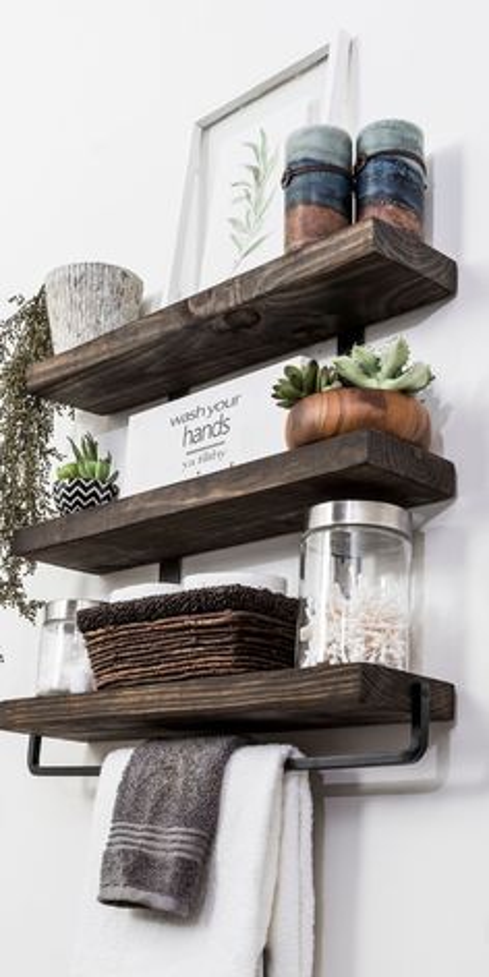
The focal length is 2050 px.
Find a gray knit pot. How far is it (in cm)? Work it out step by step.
Location: (90, 301)
Endpoints: (50, 319), (139, 280)
Size in pixels = sqrt((139 - 50)**2 + (319 - 280)**2) = 97 px
Physical size ~ 11.2 cm
Distance = focal length * physical size / size in pixels = 2050 * 11.2 / 97 = 236.7 cm
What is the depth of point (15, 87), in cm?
287.1
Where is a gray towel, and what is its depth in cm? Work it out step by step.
Location: (164, 824)
Endpoints: (137, 905), (193, 739)
Size in pixels = sqrt((193 - 137)**2 + (905 - 739)**2) = 175 px
Physical size ~ 17.0 cm
Distance = focal length * physical size / size in pixels = 2050 * 17.0 / 175 = 199.1 cm
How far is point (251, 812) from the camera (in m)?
1.947
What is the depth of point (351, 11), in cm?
225.3
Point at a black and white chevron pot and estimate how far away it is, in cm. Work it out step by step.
Location: (81, 493)
Endpoints: (54, 497), (117, 489)
Size in pixels = sqrt((117 - 54)**2 + (497 - 489)**2) = 64 px
Physical size ~ 7.1 cm
Distance = focal length * physical size / size in pixels = 2050 * 7.1 / 64 = 227.4 cm
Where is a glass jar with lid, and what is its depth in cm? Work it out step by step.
Location: (355, 584)
Endpoints: (349, 661), (361, 501)
Size in pixels = sqrt((361 - 349)**2 + (661 - 501)**2) = 160 px
Physical size ~ 15.2 cm
Distance = focal length * physical size / size in pixels = 2050 * 15.2 / 160 = 194.8 cm
